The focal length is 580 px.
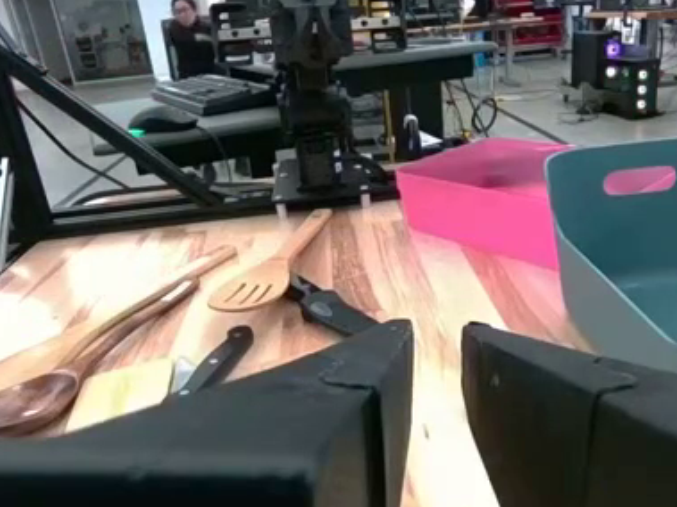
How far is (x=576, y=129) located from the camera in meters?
4.321

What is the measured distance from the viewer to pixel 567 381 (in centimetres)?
6.4

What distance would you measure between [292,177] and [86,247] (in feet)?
0.868

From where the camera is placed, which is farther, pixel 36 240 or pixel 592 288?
pixel 36 240

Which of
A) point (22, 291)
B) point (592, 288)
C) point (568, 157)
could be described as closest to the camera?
point (592, 288)

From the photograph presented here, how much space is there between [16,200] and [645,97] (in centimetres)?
492.6

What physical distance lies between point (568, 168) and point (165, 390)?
1.104ft

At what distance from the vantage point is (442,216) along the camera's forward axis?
0.601 meters

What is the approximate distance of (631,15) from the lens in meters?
4.585

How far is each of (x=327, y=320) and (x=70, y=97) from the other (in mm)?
448

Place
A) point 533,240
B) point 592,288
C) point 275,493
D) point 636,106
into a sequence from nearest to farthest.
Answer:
point 275,493, point 592,288, point 533,240, point 636,106

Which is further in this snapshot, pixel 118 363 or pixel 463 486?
pixel 118 363

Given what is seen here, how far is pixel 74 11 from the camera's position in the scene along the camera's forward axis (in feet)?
15.307

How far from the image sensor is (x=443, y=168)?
2.235 feet

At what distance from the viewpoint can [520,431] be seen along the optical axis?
0.252ft

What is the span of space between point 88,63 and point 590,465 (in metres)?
5.380

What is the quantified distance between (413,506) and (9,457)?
0.921ft

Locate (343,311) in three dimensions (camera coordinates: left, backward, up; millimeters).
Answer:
(-5, -466, -46)

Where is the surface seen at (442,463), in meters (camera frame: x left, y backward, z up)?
(-0.057, -0.314, -0.115)

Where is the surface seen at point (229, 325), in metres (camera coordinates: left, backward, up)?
(0.089, -0.492, -0.060)

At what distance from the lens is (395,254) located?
1.932 feet

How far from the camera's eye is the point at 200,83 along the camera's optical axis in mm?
1343

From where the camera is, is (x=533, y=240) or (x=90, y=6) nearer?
(x=533, y=240)
